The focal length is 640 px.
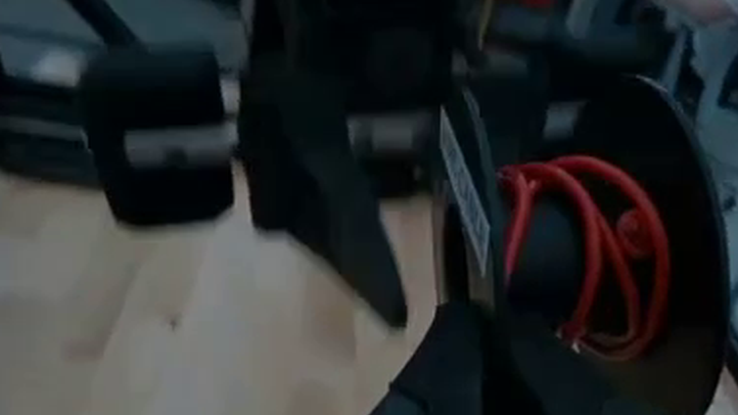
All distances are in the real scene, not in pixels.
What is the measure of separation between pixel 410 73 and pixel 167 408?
297 mm

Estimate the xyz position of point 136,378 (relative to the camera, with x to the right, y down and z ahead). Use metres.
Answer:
(-0.152, 0.113, 0.429)

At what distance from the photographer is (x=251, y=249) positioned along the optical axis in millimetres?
564

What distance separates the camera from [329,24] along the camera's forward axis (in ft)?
0.710

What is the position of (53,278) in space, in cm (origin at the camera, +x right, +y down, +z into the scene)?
(-23.3, 5.4, 49.1)

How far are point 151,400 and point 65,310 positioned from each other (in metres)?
0.104

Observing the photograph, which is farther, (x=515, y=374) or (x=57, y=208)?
(x=57, y=208)

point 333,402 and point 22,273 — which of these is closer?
point 333,402

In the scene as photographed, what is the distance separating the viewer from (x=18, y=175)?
1.930ft

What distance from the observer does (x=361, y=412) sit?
0.439 metres

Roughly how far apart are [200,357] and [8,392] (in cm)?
11.5

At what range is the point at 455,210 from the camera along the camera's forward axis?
12.1 centimetres

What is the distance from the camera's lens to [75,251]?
0.520 m

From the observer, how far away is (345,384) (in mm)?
456

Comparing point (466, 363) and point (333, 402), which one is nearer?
point (466, 363)

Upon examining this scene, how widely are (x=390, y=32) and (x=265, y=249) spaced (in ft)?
1.228

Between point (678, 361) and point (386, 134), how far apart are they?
13.1 cm

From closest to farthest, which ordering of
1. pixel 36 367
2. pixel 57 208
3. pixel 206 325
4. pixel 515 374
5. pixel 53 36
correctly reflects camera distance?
pixel 515 374 → pixel 36 367 → pixel 206 325 → pixel 57 208 → pixel 53 36

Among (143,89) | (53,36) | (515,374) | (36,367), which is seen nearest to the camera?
(515,374)

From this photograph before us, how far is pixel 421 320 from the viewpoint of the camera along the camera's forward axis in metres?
0.528

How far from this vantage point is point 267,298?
1.691 feet

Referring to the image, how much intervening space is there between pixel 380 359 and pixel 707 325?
390 mm

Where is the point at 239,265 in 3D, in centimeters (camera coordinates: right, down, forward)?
(-10.7, 4.9, 54.3)
